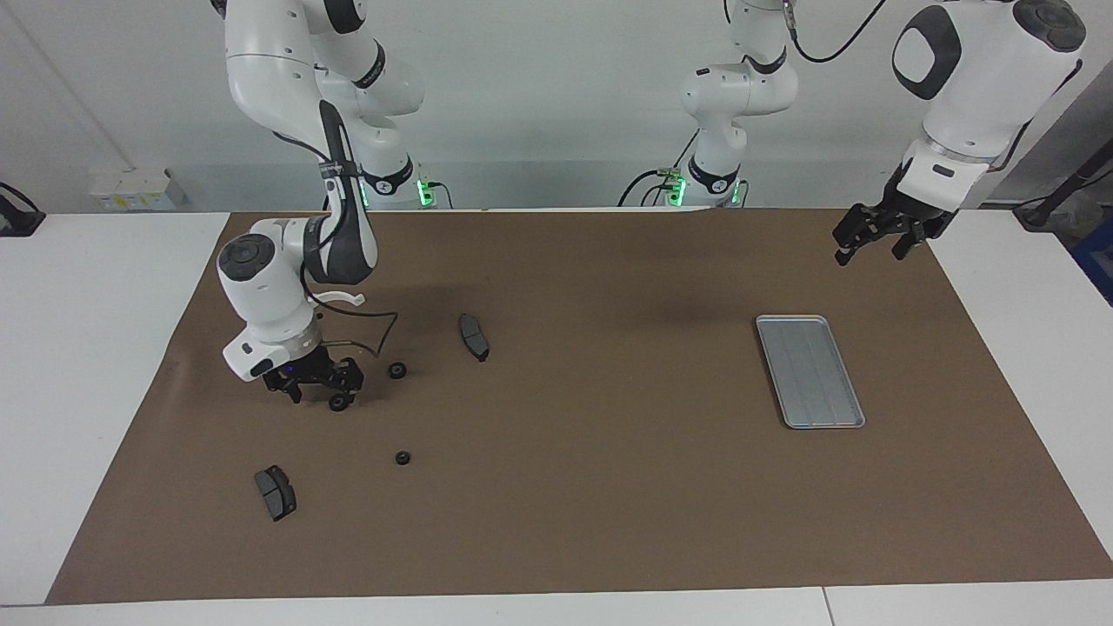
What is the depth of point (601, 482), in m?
0.88
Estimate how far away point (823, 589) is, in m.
0.79
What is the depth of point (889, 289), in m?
1.13
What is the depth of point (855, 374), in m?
1.00
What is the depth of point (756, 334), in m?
1.05
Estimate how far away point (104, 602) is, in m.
0.76
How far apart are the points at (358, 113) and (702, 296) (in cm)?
81.9
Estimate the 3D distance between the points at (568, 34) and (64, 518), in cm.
155.0
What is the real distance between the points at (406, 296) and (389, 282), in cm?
5.5
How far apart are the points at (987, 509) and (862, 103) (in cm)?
138.4
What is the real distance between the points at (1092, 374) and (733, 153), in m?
0.82
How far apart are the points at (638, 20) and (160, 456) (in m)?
1.53
